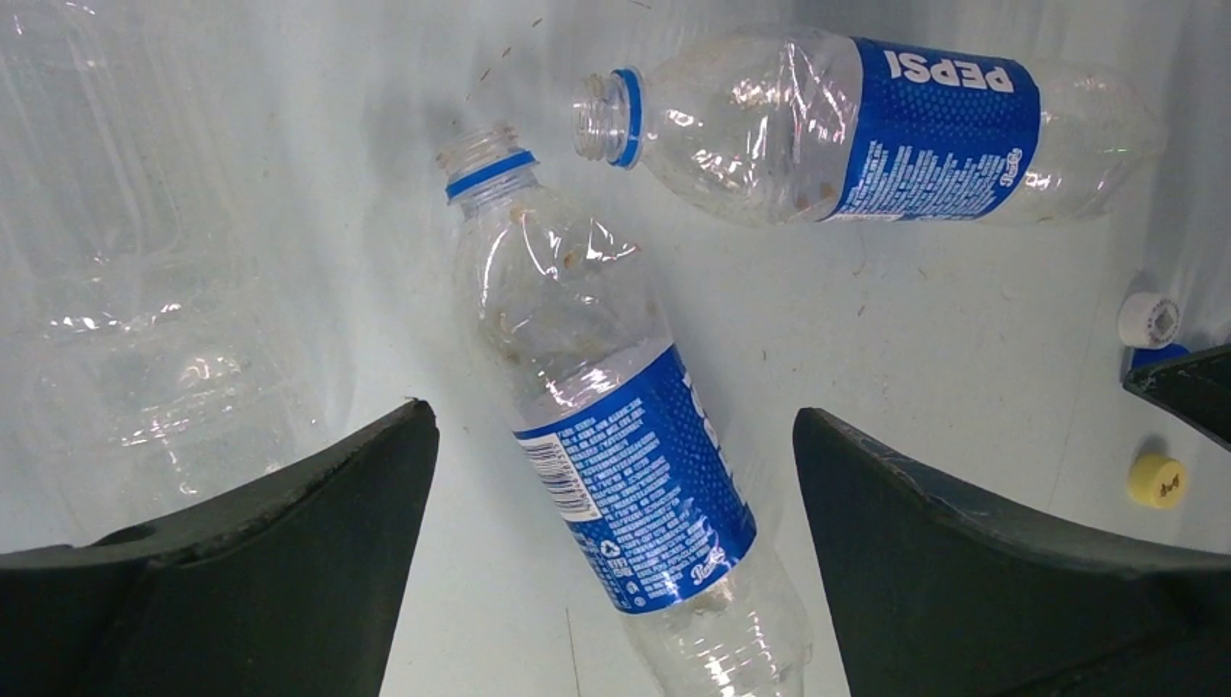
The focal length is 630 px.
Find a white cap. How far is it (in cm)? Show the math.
Position in the image: (1147, 311)
Edges: (1147, 347), (1151, 293)
Span in pixels = √((1151 − 1147)² + (347 − 293)²) = 54 px
Real span ≈ 2.8 cm
Depth = focal length × real span / span in pixels = 630 × 2.8 / 54 = 32.7 cm
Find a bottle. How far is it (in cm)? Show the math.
Position in the image: (566, 333)
Edges: (531, 461), (691, 388)
Span in pixels = √((691 − 531)² + (461 − 388)²) = 176 px
Real span ≈ 5.8 cm
Depth = focal length × real span / span in pixels = 630 × 5.8 / 176 = 20.8 cm
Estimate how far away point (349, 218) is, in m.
0.209
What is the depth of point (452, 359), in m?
0.226
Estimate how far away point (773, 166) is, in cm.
20.9
